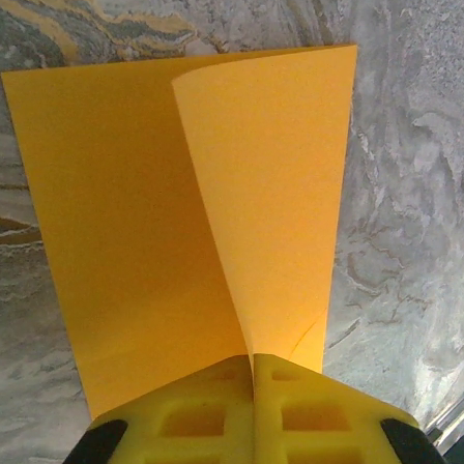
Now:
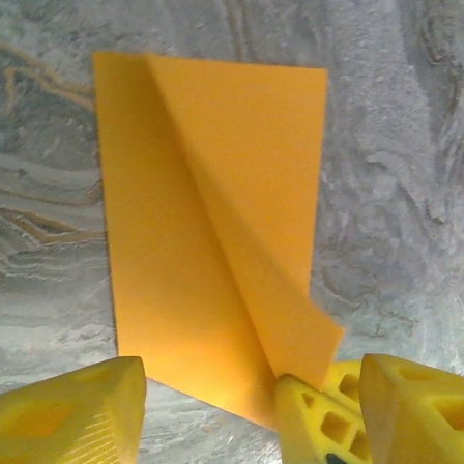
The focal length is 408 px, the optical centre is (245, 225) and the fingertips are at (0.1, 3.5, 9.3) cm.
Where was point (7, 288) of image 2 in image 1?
out of view
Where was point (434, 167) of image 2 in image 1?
out of view
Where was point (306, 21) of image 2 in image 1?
out of view
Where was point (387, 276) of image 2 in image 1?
[412, 257]
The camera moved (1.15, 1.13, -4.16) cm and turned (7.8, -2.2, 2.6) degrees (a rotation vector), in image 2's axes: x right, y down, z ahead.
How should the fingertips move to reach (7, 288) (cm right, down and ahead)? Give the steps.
Same point in image 1: out of view, so can't triangulate
Estimated depth: about 11.2 cm
Right of the camera = (x - centre x) * depth / focal length = (7 - 245) * 11.2 / 408 = -6.5 cm
Down from the camera = (y - centre y) * depth / focal length = (288 - 225) * 11.2 / 408 = 1.7 cm
Offset = (right, down, depth) - fingertips = (-6.5, 1.7, 11.2) - (0.1, 3.5, 9.3) = (-6.6, -1.8, 1.9) cm
Would the fingertips close on that exact spot? no
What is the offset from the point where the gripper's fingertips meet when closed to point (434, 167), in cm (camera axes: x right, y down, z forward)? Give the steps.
Same point in image 1: out of view, so can't triangulate
Estimated depth: about 26.1 cm
Right of the camera = (x - centre x) * depth / focal length = (434 - 245) * 26.1 / 408 = 12.1 cm
Down from the camera = (y - centre y) * depth / focal length = (167 - 225) * 26.1 / 408 = -3.7 cm
Offset = (right, down, depth) - fingertips = (12.1, -3.7, 26.1) - (0.1, 3.5, 9.3) = (12.0, -7.2, 16.8) cm
Would the fingertips close on that exact spot? no
